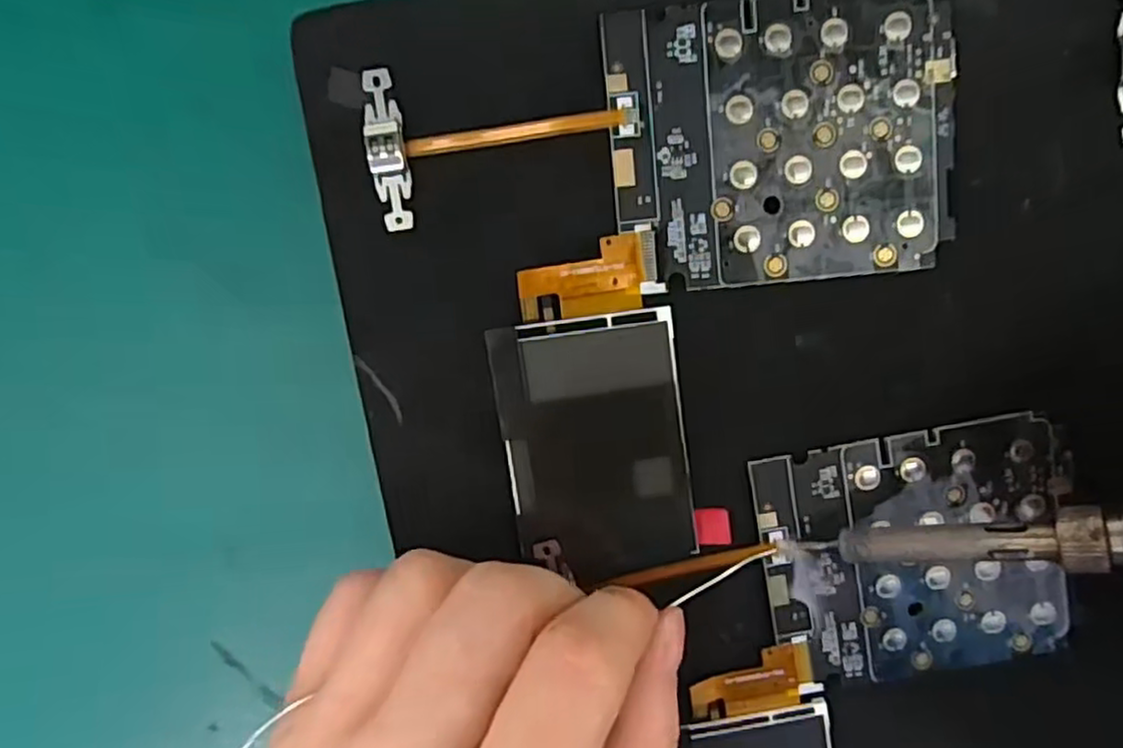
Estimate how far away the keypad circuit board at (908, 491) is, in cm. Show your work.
Edges: (757, 534), (1071, 481)
Physical size ≈ 7.8 cm
Size in the image = √((1071 - 757)² + (534 - 481)²) = 318 px
Focal length ≈ 710 px
Distance from the camera = focal length × physical size / size in the image = 710 × 7.8 / 318 = 17.4 cm
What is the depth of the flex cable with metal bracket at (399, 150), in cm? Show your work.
Edges: (386, 231), (637, 113)
Physical size ≈ 6.2 cm
Size in the image = √((637 - 386)² + (231 - 113)²) = 277 px
Distance from the camera = focal length × physical size / size in the image = 710 × 6.2 / 277 = 15.9 cm
